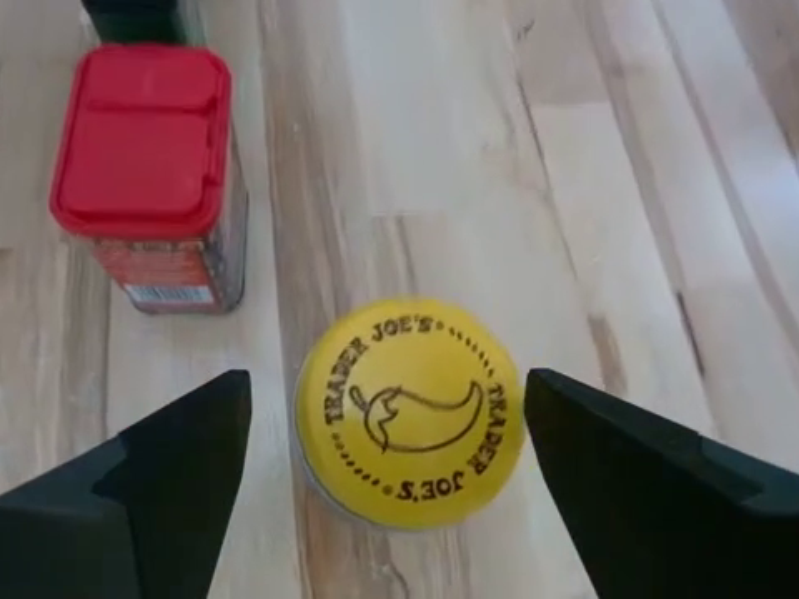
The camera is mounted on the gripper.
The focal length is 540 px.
Query: Which way is the yellow jar at column 411, row 413 from the fingertips, left or right, and how far?
Result: Right by 3 mm
Query: Estimate the camera's range to the yellow jar at column 411, row 413.
[A] 112 mm
[B] 62 mm
[C] 35 mm
[D] 20 mm
Result: A
